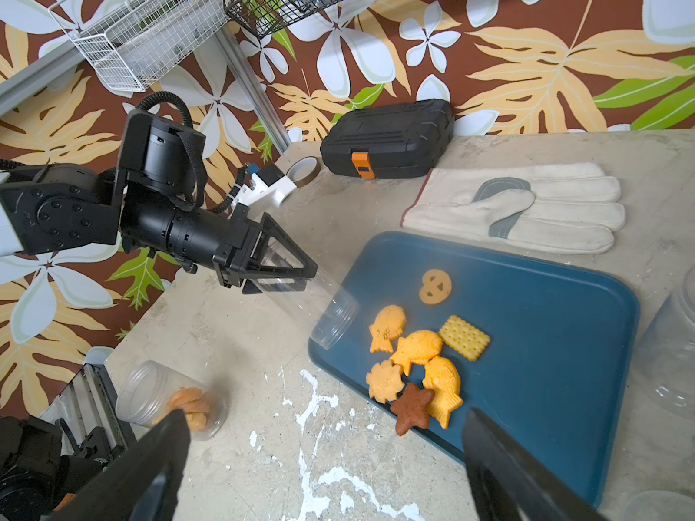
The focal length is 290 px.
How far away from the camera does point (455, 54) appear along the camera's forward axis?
0.484 meters

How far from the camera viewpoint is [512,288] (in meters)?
0.355

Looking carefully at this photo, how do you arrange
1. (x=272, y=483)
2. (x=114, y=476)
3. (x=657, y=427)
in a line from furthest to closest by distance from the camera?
(x=272, y=483)
(x=657, y=427)
(x=114, y=476)

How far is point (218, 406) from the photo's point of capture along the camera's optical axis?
411 millimetres

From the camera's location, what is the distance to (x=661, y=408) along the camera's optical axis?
0.844ft

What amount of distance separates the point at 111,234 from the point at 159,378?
17.1 cm

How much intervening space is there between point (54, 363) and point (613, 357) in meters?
0.907

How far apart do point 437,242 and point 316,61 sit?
1.538ft

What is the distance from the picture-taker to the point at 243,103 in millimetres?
773

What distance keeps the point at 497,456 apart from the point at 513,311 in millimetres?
296

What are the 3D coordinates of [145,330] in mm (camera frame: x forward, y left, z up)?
(601, 441, -142)

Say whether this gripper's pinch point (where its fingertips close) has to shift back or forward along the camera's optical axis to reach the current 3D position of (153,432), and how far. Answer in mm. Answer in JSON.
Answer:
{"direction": "back", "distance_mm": 19}

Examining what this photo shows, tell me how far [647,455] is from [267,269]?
33.8 cm

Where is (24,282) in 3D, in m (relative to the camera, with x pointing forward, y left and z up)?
(0.505, 0.614, -0.040)

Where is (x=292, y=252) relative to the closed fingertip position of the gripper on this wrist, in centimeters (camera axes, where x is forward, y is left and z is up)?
(21.6, 5.2, 5.8)

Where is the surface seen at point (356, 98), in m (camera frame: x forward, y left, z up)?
(0.643, -0.018, 0.330)

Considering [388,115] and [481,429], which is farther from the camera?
[388,115]

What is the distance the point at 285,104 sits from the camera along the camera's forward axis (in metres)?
0.777

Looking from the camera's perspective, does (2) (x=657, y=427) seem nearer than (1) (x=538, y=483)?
No

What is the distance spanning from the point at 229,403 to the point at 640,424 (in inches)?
17.34

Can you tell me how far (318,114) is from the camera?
0.738m

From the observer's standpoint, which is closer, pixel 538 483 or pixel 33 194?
pixel 538 483

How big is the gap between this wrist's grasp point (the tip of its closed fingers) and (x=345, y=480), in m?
0.269

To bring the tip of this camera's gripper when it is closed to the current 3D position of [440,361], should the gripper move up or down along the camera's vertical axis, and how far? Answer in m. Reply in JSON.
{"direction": "down", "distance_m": 0.050}

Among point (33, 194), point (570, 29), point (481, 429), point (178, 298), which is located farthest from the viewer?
point (178, 298)

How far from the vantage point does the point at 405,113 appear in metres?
0.553

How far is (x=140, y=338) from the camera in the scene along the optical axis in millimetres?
589
